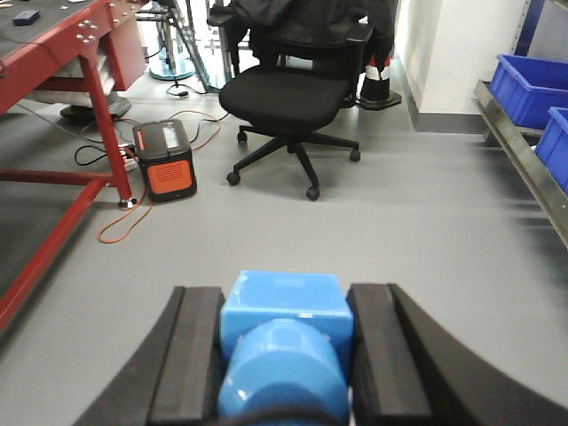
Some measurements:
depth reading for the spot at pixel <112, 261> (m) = 1.63
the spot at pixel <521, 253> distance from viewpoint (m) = 1.63
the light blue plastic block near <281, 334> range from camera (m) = 0.09
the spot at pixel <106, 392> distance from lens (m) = 0.08
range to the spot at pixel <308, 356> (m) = 0.09
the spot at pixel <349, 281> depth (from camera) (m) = 1.54
